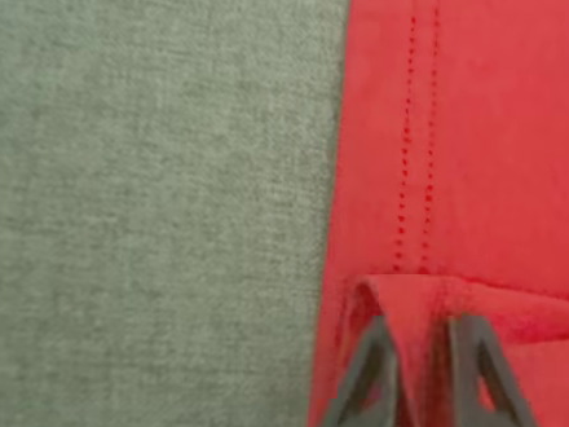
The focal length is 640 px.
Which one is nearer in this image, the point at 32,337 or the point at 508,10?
the point at 32,337

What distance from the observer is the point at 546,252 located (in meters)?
0.111

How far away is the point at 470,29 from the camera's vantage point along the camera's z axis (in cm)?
12.2

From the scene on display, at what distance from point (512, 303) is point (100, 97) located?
0.075 m

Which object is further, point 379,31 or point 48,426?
point 379,31

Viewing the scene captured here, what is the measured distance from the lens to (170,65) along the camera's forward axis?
11.3 centimetres

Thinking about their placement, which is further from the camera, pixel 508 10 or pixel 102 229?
pixel 508 10

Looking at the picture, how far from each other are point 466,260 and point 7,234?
7.2cm

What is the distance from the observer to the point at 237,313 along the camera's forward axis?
0.103 meters

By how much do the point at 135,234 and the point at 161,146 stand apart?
0.050 feet

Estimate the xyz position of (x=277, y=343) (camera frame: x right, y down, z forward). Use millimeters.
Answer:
(-1, 21, 102)

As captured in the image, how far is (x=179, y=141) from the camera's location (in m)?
0.109

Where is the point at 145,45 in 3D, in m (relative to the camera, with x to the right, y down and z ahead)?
(-0.022, -0.027, 0.113)

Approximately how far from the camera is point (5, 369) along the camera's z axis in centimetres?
9.7

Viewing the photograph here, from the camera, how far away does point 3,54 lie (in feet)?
0.359

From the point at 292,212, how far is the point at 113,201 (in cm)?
2.8

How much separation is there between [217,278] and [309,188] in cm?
2.2

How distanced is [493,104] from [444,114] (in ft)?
0.036

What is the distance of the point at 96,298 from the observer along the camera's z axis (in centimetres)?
10.1

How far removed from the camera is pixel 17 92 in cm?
10.8

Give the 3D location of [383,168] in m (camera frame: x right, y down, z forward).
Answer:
(0.017, -0.008, 0.111)
